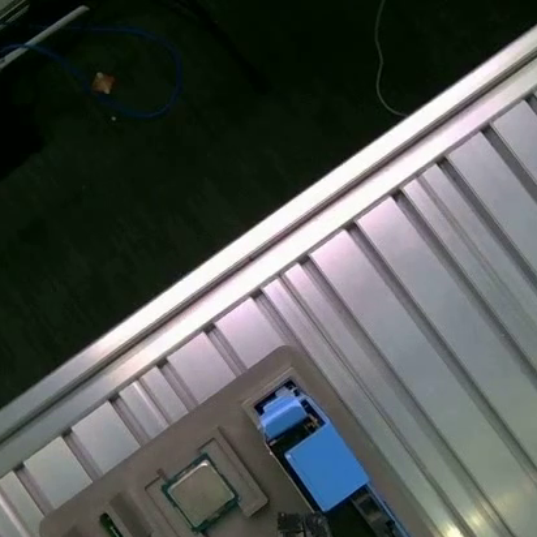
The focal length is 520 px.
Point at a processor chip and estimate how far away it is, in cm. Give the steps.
Position in the image: (198, 492)
Edge pixels: (184, 472), (218, 516)
Apparent size = sqrt((218 - 184)^2 + (516 - 472)^2) = 56 px
True size: about 3.5 cm
Depth = focal length * true size / apparent size = 520 * 3.5 / 56 = 32.5 cm
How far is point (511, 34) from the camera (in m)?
1.203
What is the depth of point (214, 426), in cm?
33.7
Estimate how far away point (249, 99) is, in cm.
117.5
